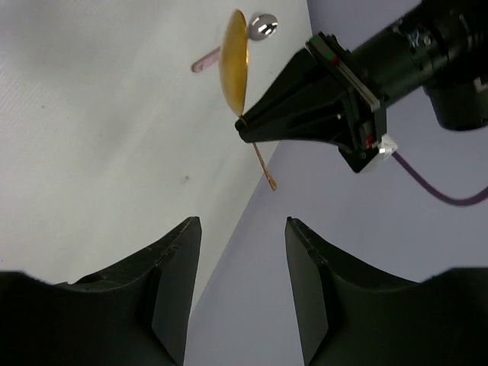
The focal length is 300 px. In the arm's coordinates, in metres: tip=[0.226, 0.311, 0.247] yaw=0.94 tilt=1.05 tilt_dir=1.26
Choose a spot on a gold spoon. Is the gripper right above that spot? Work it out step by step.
Gold spoon: pixel (234, 51)
Where the gripper would land: (3, 128)
Error right in the image: about 0.055 m
Error up in the image: about 0.069 m
Image right, in the arm's axes = (cos(yaw), sin(yaw)) = (cos(0.94), sin(0.94)) = (0.590, 0.808)
Image up, in the arm's axes = (-sin(yaw), cos(yaw)) = (-0.808, 0.590)
Move = error right * image right + error up * image up = 0.055 * (0.590, 0.808) + 0.069 * (-0.808, 0.590) = (-0.023, 0.085) m
Target = tip + move = (0.226, 0.311) + (-0.023, 0.085) = (0.203, 0.396) m
Distance to move = sqrt((-0.023)^2 + 0.085^2) = 0.088 m
Lined up (within 0.02 m)? 0.088 >= 0.02, so no
